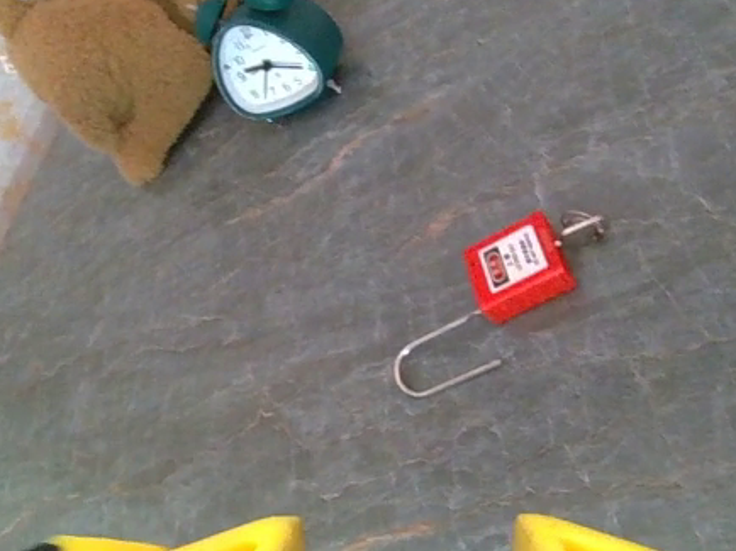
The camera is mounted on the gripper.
The loose padlock at [519, 273] is the target; the vertical direction the dark green alarm clock at [270, 58] needs to travel in the image is down.
The direction the loose padlock at [519, 273] must move sideways to be horizontally centred in the image is left.
To reach the dark green alarm clock at [270, 58], the loose padlock at [519, 273] would have to move horizontally in the image, toward the left.
In terms of distance from the viewer, the loose padlock at [519, 273] is, compared with the dark green alarm clock at [270, 58], closer.
